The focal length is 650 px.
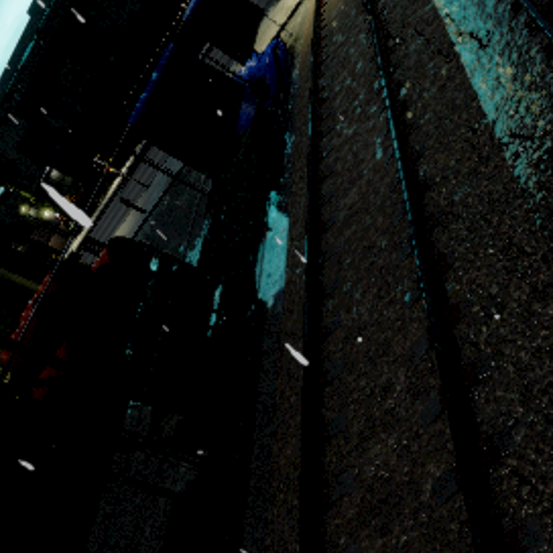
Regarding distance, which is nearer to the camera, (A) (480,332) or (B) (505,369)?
(B) (505,369)

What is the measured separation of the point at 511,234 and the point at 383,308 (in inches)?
74.3

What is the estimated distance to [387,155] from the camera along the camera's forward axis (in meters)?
9.17

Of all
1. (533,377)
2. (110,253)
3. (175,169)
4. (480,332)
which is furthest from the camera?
(175,169)

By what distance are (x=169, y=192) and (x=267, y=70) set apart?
8.06 metres

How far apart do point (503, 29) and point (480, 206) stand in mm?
2878

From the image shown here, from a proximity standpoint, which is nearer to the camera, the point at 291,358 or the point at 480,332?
the point at 480,332

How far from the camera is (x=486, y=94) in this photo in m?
7.67

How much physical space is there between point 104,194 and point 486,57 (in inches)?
2130

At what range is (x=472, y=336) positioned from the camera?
5.61m

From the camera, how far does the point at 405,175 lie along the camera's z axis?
7.87 meters

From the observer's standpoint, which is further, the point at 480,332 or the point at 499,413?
the point at 480,332

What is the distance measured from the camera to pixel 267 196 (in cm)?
1398

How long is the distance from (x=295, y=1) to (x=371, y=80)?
43.8 ft

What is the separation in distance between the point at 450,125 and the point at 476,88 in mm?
610

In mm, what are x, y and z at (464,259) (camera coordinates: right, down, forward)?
(1879, -173, 6280)

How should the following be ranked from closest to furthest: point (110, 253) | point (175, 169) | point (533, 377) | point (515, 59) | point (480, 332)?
1. point (533, 377)
2. point (480, 332)
3. point (515, 59)
4. point (110, 253)
5. point (175, 169)

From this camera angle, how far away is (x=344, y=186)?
33.4ft

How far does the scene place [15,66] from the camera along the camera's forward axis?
51.3 m

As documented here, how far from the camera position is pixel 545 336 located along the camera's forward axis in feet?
16.2

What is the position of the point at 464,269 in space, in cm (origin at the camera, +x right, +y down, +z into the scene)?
(185, -7, 620)

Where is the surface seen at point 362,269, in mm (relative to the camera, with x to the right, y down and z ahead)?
(1118, -98, 8230)

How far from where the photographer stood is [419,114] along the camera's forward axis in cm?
884
